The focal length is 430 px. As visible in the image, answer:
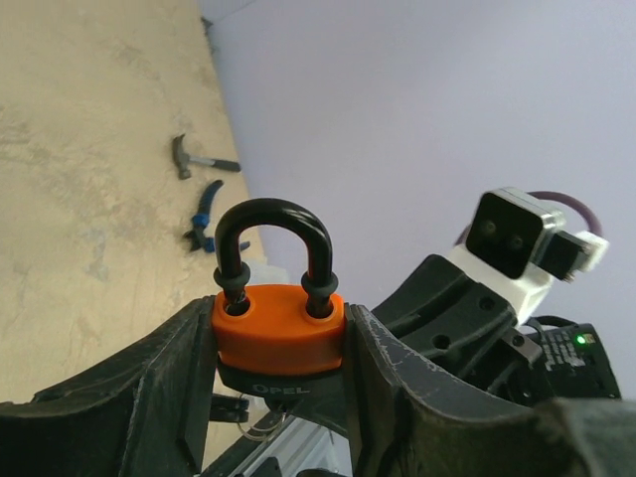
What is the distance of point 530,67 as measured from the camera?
0.64 metres

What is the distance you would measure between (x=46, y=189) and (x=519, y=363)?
41.7 centimetres

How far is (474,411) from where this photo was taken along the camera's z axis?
62 mm

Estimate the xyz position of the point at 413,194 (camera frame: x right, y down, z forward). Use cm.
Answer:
(15.6, -7.2, 70.2)

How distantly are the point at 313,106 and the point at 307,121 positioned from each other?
0.092 feet

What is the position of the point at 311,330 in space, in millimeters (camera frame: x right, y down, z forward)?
(-2, 26, 123)

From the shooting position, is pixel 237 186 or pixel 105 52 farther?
pixel 237 186

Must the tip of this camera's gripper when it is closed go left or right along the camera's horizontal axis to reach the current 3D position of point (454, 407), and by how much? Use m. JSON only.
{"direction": "right", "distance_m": 0.034}

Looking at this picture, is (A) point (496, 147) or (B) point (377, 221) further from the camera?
(B) point (377, 221)

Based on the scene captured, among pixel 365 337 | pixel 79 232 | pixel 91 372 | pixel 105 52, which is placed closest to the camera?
pixel 91 372

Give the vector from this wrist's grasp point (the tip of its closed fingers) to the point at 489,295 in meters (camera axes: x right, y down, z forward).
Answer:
(0.103, 0.005, 0.079)

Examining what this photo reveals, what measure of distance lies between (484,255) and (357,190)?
48.5 cm

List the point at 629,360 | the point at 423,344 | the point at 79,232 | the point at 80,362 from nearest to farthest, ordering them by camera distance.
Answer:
the point at 423,344, the point at 80,362, the point at 79,232, the point at 629,360

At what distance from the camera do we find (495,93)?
65.5 cm

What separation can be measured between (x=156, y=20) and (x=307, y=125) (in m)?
0.29

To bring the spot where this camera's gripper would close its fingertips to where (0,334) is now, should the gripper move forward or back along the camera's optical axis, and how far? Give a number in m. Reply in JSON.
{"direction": "forward", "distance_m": 0.177}

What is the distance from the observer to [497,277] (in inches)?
9.95

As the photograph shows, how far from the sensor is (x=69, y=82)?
1.493 feet

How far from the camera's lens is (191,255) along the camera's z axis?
56.8cm

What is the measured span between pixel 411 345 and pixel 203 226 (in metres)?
0.43

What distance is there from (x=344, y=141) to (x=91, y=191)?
43.1cm

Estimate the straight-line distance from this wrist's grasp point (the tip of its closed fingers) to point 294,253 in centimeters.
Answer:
62.8

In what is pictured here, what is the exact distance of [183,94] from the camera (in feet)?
2.15

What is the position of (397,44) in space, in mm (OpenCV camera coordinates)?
(131, -320, 708)

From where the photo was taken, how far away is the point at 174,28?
26.96 inches

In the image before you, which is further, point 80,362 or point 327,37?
point 327,37

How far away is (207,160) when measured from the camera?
650 millimetres
